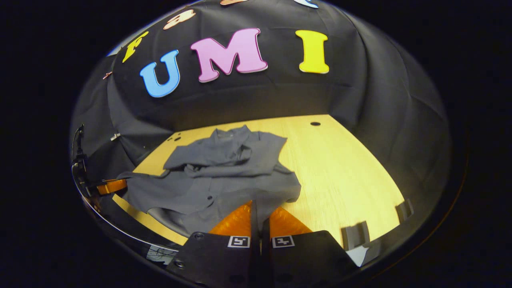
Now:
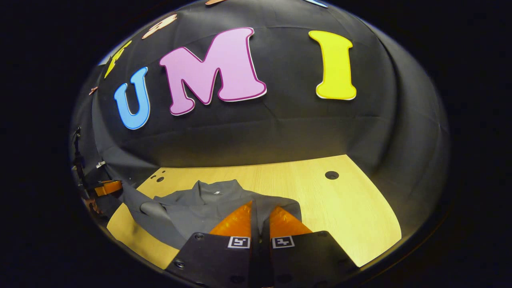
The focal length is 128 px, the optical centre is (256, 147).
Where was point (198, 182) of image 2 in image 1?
[216, 130]
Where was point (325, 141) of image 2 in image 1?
[309, 101]
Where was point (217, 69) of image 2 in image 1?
[236, 53]
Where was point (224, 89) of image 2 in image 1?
[240, 65]
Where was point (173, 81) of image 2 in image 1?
[203, 59]
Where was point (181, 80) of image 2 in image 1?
[210, 59]
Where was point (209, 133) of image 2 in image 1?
[226, 94]
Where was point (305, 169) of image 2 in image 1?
[296, 121]
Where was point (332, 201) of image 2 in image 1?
[315, 135]
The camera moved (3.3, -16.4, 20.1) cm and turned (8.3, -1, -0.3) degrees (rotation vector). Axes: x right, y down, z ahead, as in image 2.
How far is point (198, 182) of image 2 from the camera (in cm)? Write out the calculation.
Match in image 1: (216, 130)
Lens distortion: too large to triangulate
Depth ≈ 45.8 cm
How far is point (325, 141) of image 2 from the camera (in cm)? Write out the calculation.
Match in image 1: (309, 101)
Lens distortion: too large to triangulate
Depth ≈ 45.8 cm
